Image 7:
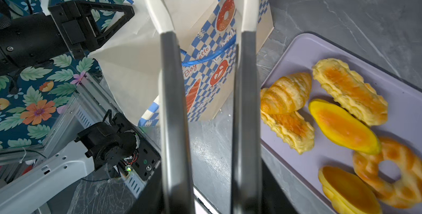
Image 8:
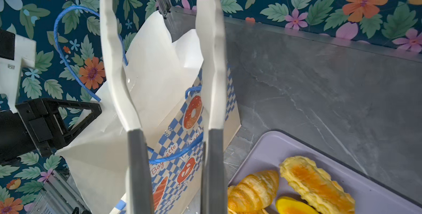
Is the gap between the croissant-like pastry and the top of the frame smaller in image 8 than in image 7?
No
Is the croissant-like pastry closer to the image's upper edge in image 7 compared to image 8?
Yes
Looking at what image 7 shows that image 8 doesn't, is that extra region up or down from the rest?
Down
